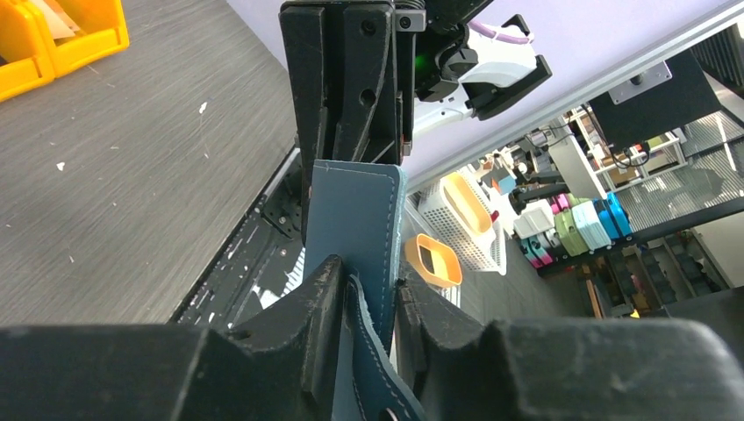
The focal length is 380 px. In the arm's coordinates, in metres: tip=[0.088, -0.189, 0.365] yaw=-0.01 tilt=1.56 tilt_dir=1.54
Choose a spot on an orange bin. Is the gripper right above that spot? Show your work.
Orange bin: pixel (26, 72)
Where the gripper would land: (68, 398)
Offset right in the image ~ -0.170 m
Offset up in the image ~ 0.269 m
Image right, in the arm's axes = (cos(yaw), sin(yaw)) = (cos(-0.01), sin(-0.01)) = (1.000, -0.010)
Image up, in the arm's axes = (-sin(yaw), cos(yaw)) = (0.010, 1.000)
Move = offset right * image right + offset up * image up = -0.170 * (1.000, -0.010) + 0.269 * (0.010, 1.000) = (-0.167, 0.271) m
Target = tip + move = (0.088, -0.189) + (-0.167, 0.271) = (-0.079, 0.082) m
Length of the move = sqrt((-0.167)**2 + 0.271**2) = 0.318 m
Lined up (within 0.02 m)? 0.318 >= 0.02, so no
